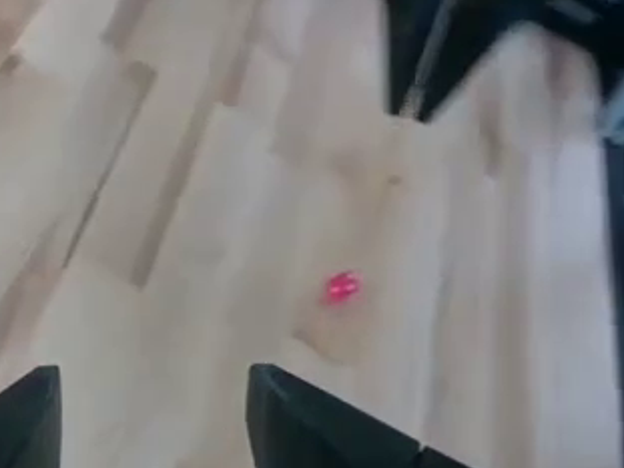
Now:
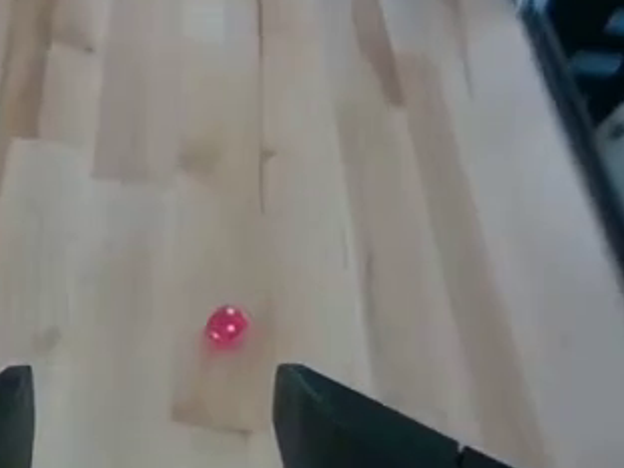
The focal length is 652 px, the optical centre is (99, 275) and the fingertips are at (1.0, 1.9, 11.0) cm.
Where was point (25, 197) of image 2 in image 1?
[218, 148]
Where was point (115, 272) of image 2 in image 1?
[271, 224]
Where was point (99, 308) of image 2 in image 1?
[256, 245]
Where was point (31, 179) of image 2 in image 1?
[225, 137]
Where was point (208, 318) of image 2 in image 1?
[331, 277]
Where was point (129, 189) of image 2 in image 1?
[291, 169]
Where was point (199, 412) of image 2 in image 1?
[311, 339]
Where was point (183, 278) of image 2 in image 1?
[315, 243]
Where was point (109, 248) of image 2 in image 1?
[270, 205]
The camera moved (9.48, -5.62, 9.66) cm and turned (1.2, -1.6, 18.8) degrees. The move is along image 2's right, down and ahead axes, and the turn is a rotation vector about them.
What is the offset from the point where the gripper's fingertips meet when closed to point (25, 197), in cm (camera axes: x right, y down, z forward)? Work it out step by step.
Match in image 1: (218, 148)
Lens distortion: small
Without the rotation = (218, 148) rotated by (-1.2, 1.6, -18.8) degrees = (191, 127)
Disparity in x = 191 - 25 = 166 px
Pixels from centre = 191 - 99 = 92 px
Depth = (focal length * move right - pixels from centre * move ahead) / disparity = (652 * 9.48 - 92 * 9.66) / 166 = (6180.96 - 888.72) / 166 = 5292.24 / 166 = 31.9 cm
Right of the camera = (x - centre x) * depth / focal length = (25 - 99) * 31.9 / 652 = -3.6 cm
Down from the camera = (y - centre y) * depth / focal length = (197 - 275) * 31.9 / 652 = -3.8 cm
Offset = (right, down, depth) - fingertips = (-3.6, -3.8, 31.9) - (1.0, 1.9, 11.0) = (-4.6, -5.7, 20.9) cm
Between the fingers? no
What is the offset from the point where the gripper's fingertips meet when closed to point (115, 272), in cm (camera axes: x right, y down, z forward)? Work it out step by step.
Match in image 1: (271, 224)
Lens distortion: small
Without the rotation = (271, 224) rotated by (-1.2, 1.6, -18.8) degrees = (266, 181)
Disparity in x = 266 - 115 = 151 px
Pixels from centre = 266 - 99 = 167 px
Depth = (focal length * move right - pixels from centre * move ahead) / disparity = (652 * 9.48 - 167 * 9.66) / 151 = (6180.96 - 1613.22) / 151 = 4567.74 / 151 = 30.2 cm
Right of the camera = (x - centre x) * depth / focal length = (115 - 99) * 30.2 / 652 = 0.7 cm
Down from the camera = (y - centre y) * depth / focal length = (272 - 275) * 30.2 / 652 = -0.1 cm
Offset = (right, down, depth) - fingertips = (0.7, -0.1, 30.2) - (1.0, 1.9, 11.0) = (-0.3, -2.0, 19.2) cm
Between the fingers? no
